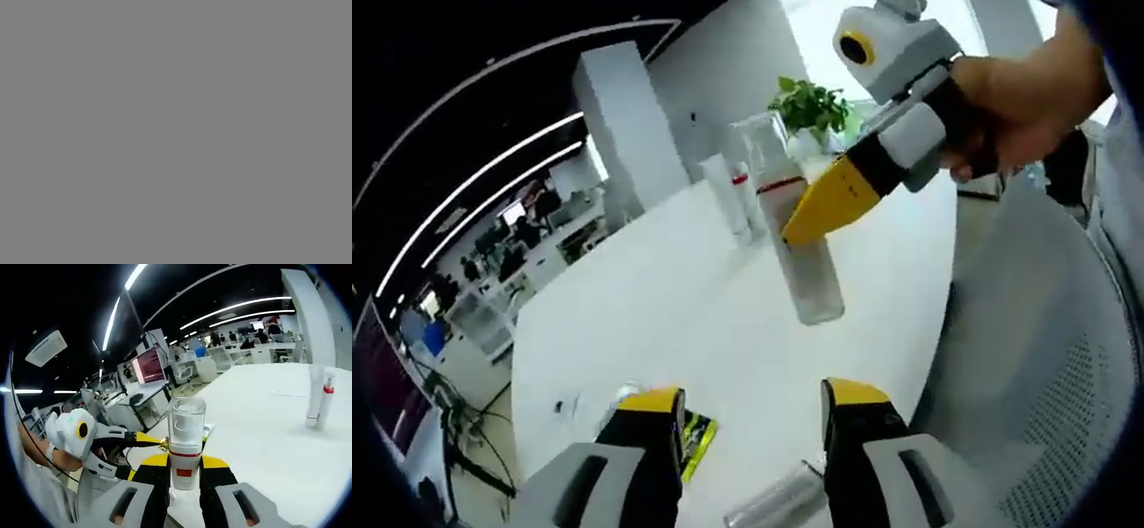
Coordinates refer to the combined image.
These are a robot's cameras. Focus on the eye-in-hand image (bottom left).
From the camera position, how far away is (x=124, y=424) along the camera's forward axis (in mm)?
1531

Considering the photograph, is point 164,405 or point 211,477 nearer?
point 211,477

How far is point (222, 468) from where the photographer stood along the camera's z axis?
77 millimetres

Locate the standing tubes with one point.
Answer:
(319,398)

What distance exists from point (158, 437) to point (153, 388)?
332mm

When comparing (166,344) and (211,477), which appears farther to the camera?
(166,344)

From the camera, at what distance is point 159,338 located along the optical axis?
4279 mm

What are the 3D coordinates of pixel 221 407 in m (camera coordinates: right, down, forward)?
(0.164, 0.025, 0.486)

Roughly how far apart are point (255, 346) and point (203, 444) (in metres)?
2.820

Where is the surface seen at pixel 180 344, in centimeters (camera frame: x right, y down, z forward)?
(-12.2, -256.4, 475.2)

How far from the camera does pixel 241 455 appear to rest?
24.9 centimetres

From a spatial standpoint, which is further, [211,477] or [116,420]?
[116,420]

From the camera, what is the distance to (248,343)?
6.591ft

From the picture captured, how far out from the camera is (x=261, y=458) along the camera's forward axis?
0.694ft

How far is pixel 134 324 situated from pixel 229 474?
636 mm

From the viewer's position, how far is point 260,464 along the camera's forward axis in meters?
0.200

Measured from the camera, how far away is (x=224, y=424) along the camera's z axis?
1.262 ft

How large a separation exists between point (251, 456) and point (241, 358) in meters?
1.987
